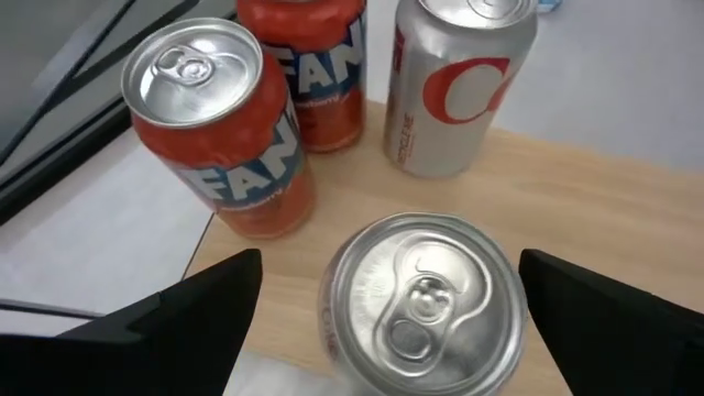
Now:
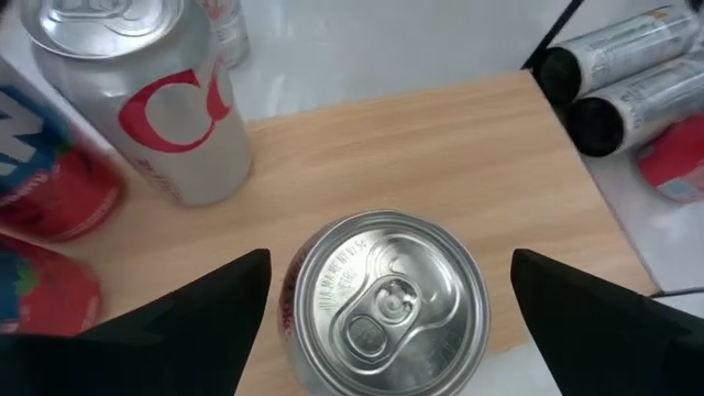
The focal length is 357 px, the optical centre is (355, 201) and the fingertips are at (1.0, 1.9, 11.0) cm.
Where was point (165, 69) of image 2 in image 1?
[491, 51]
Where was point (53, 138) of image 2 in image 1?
[357, 73]
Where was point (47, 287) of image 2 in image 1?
[301, 179]
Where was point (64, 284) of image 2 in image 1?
[305, 183]
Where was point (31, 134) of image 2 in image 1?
[352, 64]
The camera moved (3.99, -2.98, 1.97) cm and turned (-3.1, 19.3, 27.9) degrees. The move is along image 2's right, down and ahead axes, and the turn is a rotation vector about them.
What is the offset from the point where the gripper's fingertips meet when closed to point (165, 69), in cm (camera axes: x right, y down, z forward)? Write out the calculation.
Same point in image 1: (491, 51)
Lens distortion: small
With the camera's turn undone = (491, 51) rotated by (3.1, -19.3, -27.9) degrees = (283, 16)
Parallax in x = 283 - 165 = 118 px
Pixels from centre = 283 - 355 = -72 px
Depth = (focal length * move right - pixels from centre * move ahead) / parallax = (357 * 3.99 - (-72) * 1.97) / 118 = (1424.43 - (-141.84)) / 118 = 1566.27 / 118 = 13.3 cm
Right of the camera = (x - centre x) * depth / focal length = (165 - 355) * 13.3 / 357 = -7.1 cm
Down from the camera = (y - centre y) * depth / focal length = (69 - 201) * 13.3 / 357 = -4.9 cm
From the fingertips = (right, down, depth) - fingertips = (-7.1, -4.9, 13.3) - (1.0, 1.9, 11.0) = (-8.1, -6.8, 2.3) cm
Between the fingers? no
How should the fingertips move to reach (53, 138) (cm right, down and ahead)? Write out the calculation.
Same point in image 1: (357, 73)
Lens distortion: small
With the camera's turn undone = (357, 73) rotated by (3.1, -19.3, -27.9) degrees = (162, 85)
Parallax in x = 162 - 53 = 109 px
Pixels from centre = 162 - 355 = -193 px
Depth = (focal length * move right - pixels from centre * move ahead) / parallax = (357 * 3.99 - (-193) * 1.97) / 109 = (1424.43 - (-380.21)) / 109 = 1804.64 / 109 = 16.6 cm
Right of the camera ≈ -14.2 cm
Down from the camera ≈ -3.0 cm
From the fingertips = (right, down, depth) - fingertips = (-14.2, -3.0, 16.6) - (1.0, 1.9, 11.0) = (-15.2, -4.9, 5.6) cm
Between the fingers? no
